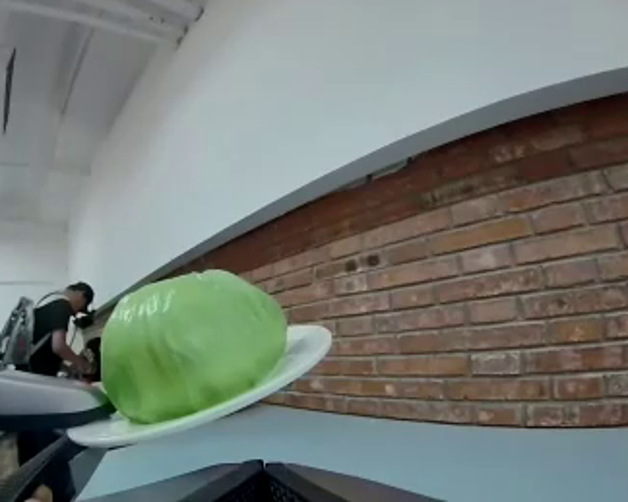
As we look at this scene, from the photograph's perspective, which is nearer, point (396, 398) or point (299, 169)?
point (396, 398)

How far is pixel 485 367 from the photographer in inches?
23.14

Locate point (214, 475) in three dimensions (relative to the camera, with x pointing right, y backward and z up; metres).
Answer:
(-0.032, -0.075, -0.074)

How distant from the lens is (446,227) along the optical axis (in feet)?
2.296

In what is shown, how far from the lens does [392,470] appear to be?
434 millimetres

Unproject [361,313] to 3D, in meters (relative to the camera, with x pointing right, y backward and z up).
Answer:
(0.134, -0.801, -0.168)

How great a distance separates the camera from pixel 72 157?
8.138 ft

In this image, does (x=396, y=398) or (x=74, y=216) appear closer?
(x=396, y=398)

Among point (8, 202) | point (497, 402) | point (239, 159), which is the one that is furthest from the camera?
point (8, 202)

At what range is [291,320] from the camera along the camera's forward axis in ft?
3.108

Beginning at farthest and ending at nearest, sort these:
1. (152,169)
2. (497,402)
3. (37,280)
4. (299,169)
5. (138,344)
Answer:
(37,280) > (152,169) > (299,169) > (497,402) > (138,344)

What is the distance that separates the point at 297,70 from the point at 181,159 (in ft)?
2.323

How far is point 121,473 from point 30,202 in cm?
424.1

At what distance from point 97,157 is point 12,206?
1.782 meters

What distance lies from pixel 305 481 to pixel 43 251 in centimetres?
489.4

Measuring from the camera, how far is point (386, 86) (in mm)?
691

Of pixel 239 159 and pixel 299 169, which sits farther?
pixel 239 159

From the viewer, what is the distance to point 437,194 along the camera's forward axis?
28.54 inches

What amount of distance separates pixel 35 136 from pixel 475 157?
3350 millimetres

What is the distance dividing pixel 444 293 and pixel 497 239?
16.9 centimetres

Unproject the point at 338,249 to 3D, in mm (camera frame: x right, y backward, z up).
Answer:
(72, -879, 6)

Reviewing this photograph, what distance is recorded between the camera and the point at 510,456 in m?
0.409

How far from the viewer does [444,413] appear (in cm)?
61.4
